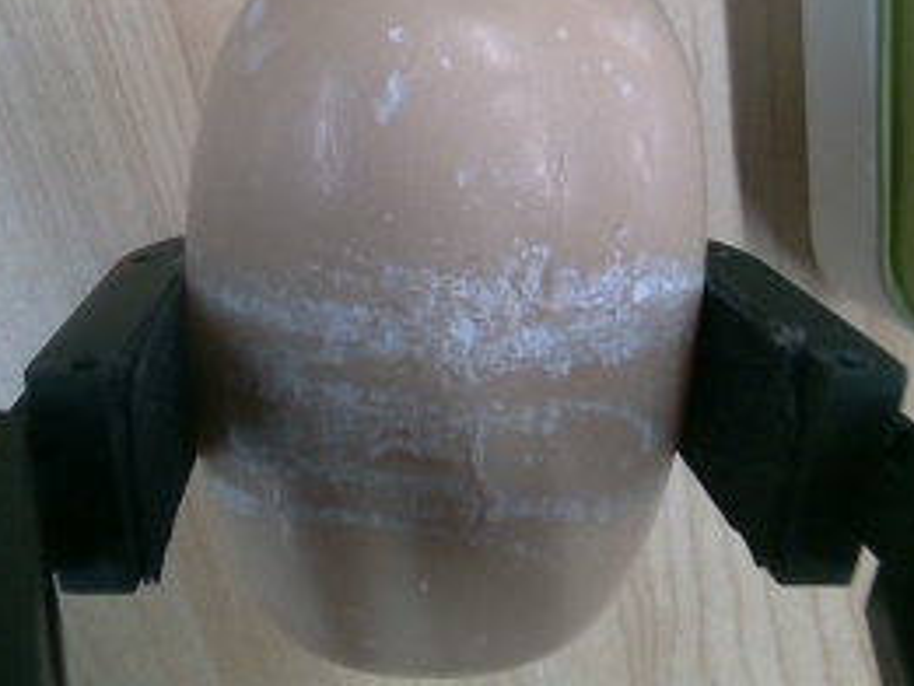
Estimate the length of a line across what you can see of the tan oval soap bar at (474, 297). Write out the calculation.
True span ≈ 4.8 cm
Edge pixels: (190, 297), (698, 297)
Span in pixels = 698 - 190 = 508 px
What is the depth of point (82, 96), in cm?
13.4
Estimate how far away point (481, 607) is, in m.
0.074
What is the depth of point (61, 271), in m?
0.142
